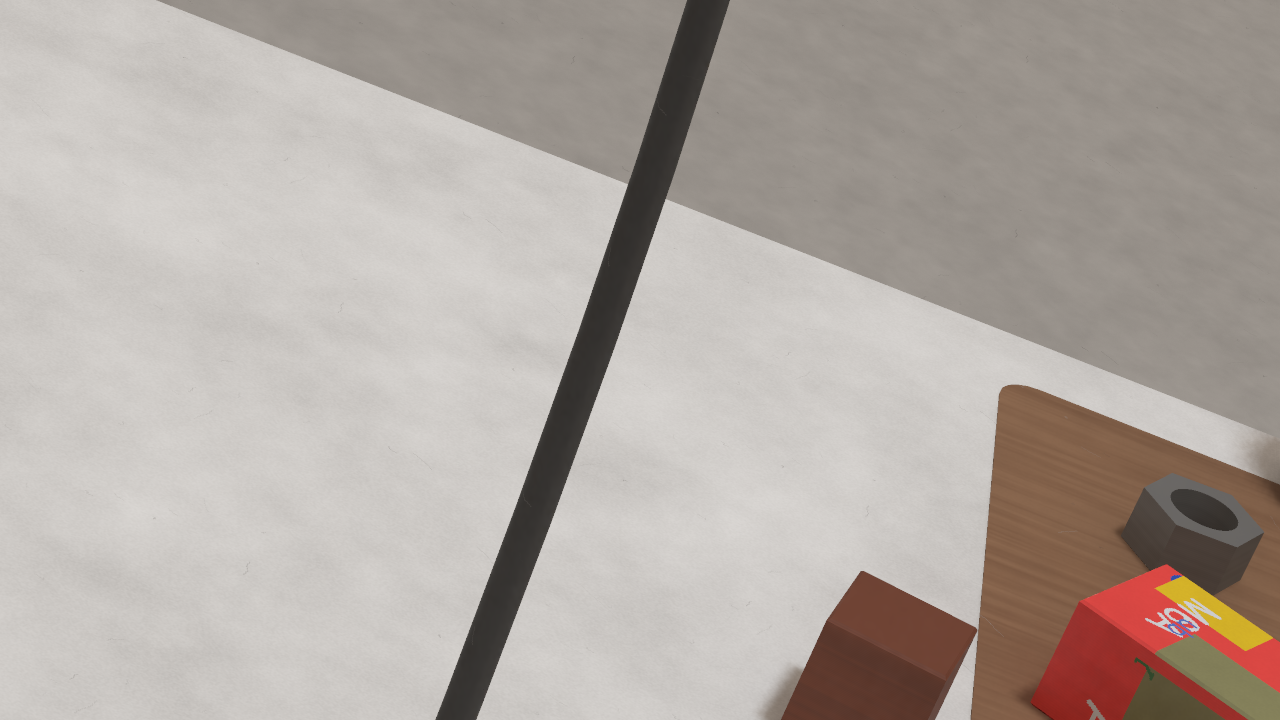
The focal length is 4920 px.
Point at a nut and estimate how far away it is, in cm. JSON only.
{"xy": [1192, 532], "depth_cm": 137.9}
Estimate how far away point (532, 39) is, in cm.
403.4
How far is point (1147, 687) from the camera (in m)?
1.27
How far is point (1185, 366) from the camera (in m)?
3.95
